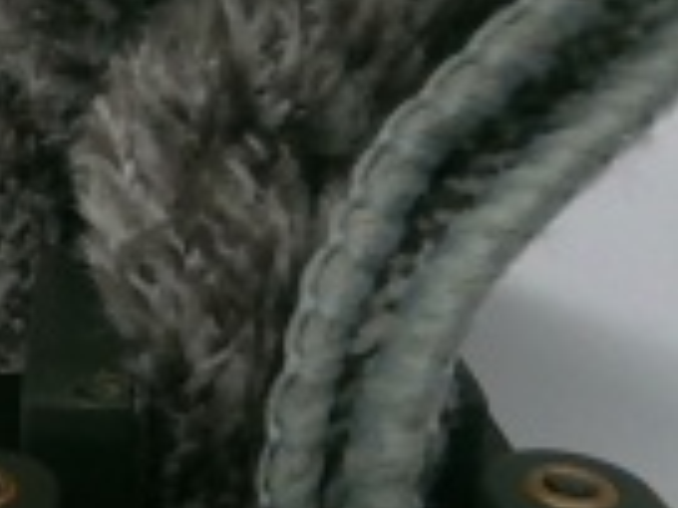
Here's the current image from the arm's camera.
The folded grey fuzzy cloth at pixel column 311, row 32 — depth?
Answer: 8.5 centimeters
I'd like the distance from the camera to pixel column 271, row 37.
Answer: 8.5 centimeters
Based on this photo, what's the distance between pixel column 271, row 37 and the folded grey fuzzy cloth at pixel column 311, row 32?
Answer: 0.3 centimeters
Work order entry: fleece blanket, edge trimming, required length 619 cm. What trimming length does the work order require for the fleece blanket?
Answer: The work order requires a trimming length of 619 cm.
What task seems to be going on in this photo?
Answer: A gripper appears to be handling or approaching a piece of fuzzy fabric.
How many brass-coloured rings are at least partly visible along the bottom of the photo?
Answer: Two.
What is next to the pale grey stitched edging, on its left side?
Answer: Fuzzy grey-brown material is next to the edging on its left.
